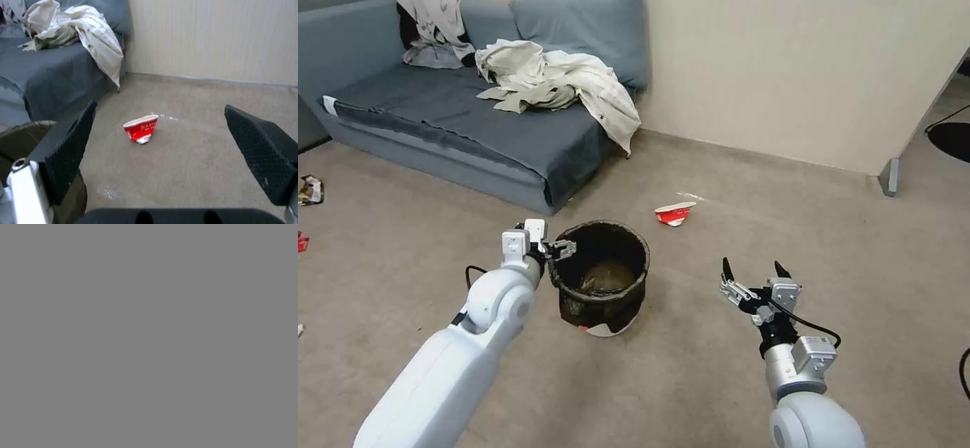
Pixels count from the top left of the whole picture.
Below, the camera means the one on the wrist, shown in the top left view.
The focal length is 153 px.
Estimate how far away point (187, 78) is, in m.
1.125
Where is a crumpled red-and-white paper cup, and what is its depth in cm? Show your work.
Pixel: (141, 128)
Opposite edges: (127, 135), (155, 126)
Apparent size = √((155 - 127)² + (135 - 126)²) = 29 px
Real size ≈ 13.3 cm
Depth = focal length · real size / apparent size = 153 · 13.3 / 29 = 70.2 cm
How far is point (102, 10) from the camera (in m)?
0.996
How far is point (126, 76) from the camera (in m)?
1.255
